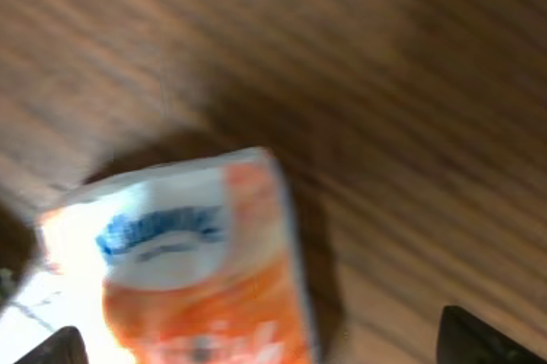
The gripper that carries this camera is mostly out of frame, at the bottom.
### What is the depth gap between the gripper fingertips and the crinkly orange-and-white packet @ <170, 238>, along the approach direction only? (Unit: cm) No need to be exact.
2 cm more.

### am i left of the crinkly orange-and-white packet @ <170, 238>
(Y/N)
N

